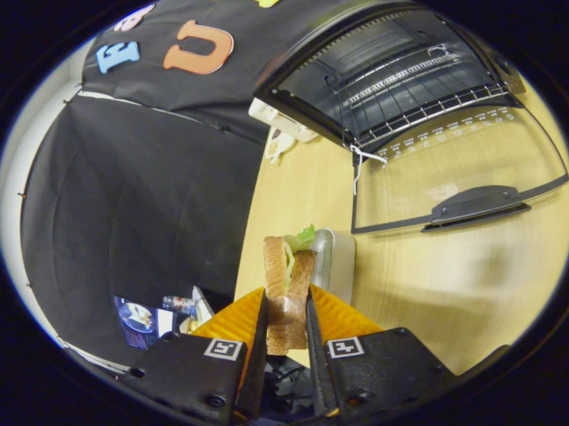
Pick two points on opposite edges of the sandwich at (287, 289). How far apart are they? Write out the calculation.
True size ≈ 2.8 cm
Edges: (265, 291), (308, 289)
Size in the image = √((308 - 265)² + (291 - 289)²) = 43 px
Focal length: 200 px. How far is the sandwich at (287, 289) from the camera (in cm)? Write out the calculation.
Distance = focal length · true size / size in the image = 200 · 2.8 / 43 = 13.0 cm
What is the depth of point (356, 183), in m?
0.265
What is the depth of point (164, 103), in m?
0.661
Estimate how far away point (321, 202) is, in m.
0.319
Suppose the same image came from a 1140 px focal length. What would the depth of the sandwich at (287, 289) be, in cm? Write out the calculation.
Distance = focal length · true size / size in the image = 1140 · 2.8 / 43 = 74.2 cm
